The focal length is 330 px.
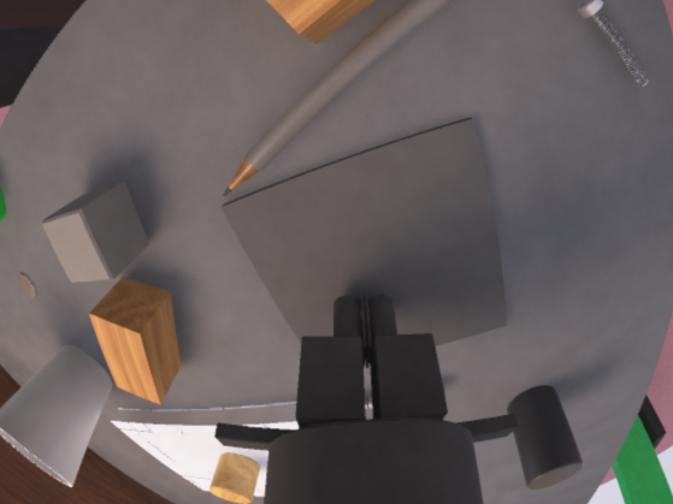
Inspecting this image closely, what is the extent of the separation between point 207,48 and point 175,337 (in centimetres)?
15.5

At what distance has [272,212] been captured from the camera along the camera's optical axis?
5.10 inches

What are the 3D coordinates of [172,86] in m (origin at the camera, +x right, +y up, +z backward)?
(-0.064, 0.064, -0.108)

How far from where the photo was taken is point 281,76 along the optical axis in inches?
4.16

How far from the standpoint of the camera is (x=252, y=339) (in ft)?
0.57

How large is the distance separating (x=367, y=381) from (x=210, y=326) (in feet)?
0.31

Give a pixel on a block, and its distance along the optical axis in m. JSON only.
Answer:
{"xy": [139, 338], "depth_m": 0.135}

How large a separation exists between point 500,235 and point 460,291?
0.03m

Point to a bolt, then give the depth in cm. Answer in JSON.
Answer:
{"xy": [592, 10], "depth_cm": 7.0}

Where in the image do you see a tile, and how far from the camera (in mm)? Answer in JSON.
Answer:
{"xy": [383, 237], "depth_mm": 132}

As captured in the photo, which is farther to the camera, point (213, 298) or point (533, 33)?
point (213, 298)

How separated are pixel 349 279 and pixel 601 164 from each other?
0.12 m

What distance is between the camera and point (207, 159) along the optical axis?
124mm

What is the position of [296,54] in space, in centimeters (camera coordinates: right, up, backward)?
(-1.4, 6.8, -10.1)

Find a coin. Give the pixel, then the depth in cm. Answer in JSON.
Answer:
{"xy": [27, 285], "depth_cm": 17.7}

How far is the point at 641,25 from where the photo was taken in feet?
0.24

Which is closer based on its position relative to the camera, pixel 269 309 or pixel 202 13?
pixel 202 13

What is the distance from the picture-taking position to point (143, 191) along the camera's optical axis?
13.3cm

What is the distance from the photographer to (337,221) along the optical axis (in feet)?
0.42

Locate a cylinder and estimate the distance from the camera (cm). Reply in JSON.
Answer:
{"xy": [544, 438], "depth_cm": 14.9}

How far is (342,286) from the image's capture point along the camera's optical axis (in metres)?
0.14
